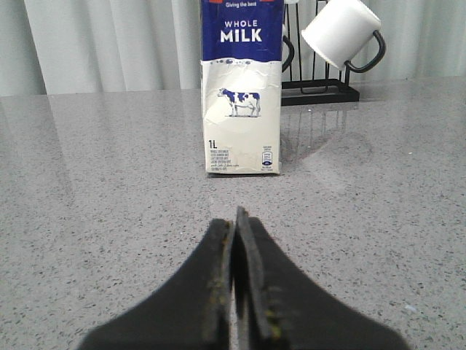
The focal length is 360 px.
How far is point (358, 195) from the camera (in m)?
0.32
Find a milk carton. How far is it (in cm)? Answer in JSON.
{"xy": [242, 29], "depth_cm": 30.7}
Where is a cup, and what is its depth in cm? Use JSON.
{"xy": [345, 25], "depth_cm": 52.1}
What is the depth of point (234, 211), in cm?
30.0
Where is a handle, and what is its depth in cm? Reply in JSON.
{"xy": [382, 47], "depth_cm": 54.2}
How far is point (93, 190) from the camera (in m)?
0.35
